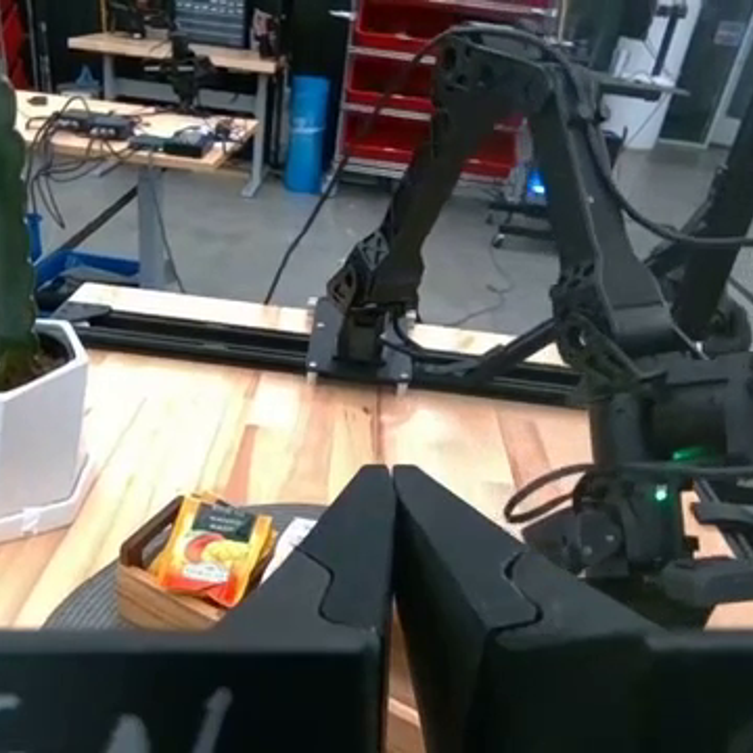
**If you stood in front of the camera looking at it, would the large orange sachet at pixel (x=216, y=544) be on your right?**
yes

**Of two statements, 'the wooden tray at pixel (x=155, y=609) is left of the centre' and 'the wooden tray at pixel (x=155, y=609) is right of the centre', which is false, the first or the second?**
the second

